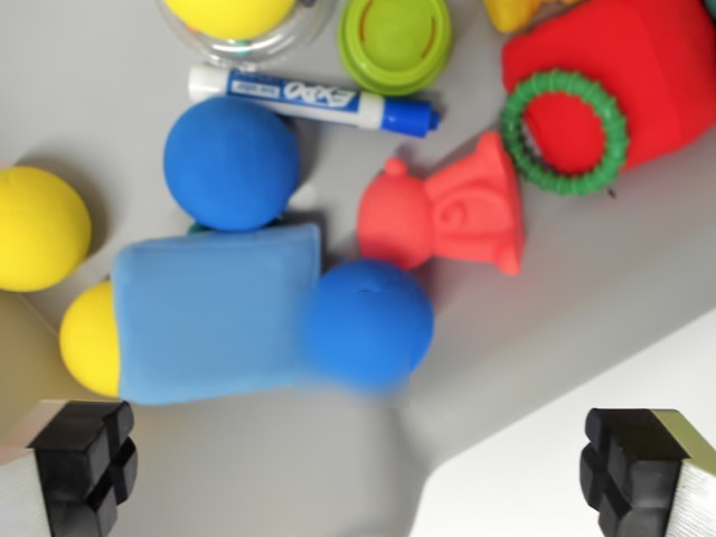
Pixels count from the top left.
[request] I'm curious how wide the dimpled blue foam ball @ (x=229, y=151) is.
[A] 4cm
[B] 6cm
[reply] B
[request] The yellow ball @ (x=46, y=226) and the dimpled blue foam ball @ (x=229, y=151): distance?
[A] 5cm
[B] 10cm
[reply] B
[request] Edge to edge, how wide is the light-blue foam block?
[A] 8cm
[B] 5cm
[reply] A
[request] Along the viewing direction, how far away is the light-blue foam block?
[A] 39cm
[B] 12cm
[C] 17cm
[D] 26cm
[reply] D
